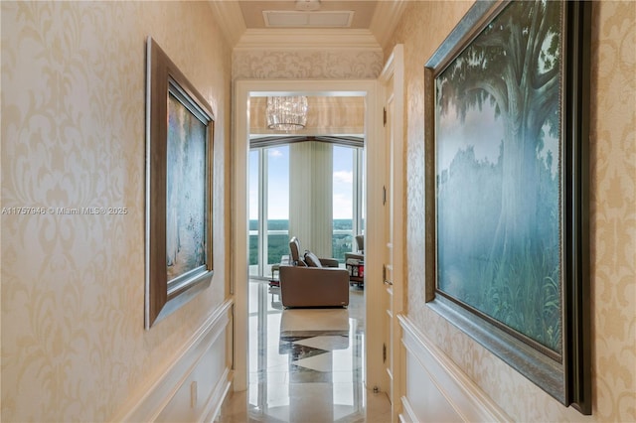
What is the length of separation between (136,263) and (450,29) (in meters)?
1.46

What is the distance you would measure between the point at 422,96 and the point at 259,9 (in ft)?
4.32

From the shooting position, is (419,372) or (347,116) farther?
(347,116)

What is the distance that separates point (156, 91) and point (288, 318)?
437cm

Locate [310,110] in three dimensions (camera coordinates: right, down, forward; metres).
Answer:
(-0.10, -1.32, 5.44)

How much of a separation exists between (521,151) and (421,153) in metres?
0.94

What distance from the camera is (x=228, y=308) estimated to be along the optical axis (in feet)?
9.34

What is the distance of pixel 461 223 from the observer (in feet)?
4.91

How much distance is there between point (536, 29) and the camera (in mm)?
996

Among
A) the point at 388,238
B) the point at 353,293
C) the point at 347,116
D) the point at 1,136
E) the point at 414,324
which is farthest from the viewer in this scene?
the point at 353,293

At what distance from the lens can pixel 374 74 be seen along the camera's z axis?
122 inches

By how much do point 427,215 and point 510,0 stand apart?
3.10ft

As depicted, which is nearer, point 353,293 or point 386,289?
point 386,289

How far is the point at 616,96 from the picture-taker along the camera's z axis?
76 cm

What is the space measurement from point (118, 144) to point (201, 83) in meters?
1.08

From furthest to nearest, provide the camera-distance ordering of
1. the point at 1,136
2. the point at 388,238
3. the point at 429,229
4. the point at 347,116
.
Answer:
the point at 347,116 > the point at 388,238 > the point at 429,229 > the point at 1,136

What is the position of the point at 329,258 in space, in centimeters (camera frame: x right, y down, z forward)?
(23, 96, 845)

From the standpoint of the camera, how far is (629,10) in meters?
0.73

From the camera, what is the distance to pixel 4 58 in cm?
75

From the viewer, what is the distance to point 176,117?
1739 mm

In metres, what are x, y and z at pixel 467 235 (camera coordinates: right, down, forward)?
(0.52, 0.08, 1.45)

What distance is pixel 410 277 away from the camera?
7.47ft

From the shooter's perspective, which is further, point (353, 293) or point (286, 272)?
point (353, 293)
